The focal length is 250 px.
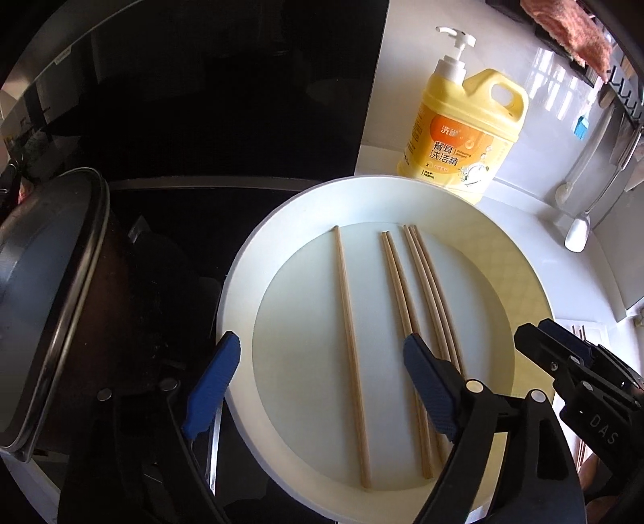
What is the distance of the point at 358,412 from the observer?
160mm

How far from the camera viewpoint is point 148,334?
11.6cm

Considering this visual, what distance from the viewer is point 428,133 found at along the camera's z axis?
234 mm

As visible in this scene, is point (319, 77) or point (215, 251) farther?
point (215, 251)

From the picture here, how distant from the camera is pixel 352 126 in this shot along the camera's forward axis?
0.244 metres

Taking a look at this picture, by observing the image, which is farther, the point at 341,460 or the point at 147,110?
the point at 147,110

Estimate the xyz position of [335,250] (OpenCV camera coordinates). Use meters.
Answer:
(0.012, -0.018, 0.236)

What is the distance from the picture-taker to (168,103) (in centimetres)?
21.0

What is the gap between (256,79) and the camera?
0.648 feet

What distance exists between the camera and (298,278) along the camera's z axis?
0.711 ft

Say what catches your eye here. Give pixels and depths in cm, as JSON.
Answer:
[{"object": "round white shallow plate", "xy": [242, 282], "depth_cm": 16.1}]

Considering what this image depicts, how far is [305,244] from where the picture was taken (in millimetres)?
235

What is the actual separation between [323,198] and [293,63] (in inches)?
5.94

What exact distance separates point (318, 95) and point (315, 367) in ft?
0.858

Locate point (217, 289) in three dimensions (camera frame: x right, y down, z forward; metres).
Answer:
(-0.098, 0.018, 0.215)

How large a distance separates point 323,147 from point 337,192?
96mm

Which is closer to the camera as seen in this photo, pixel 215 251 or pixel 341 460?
pixel 341 460

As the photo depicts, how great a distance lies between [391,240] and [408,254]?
0.023m
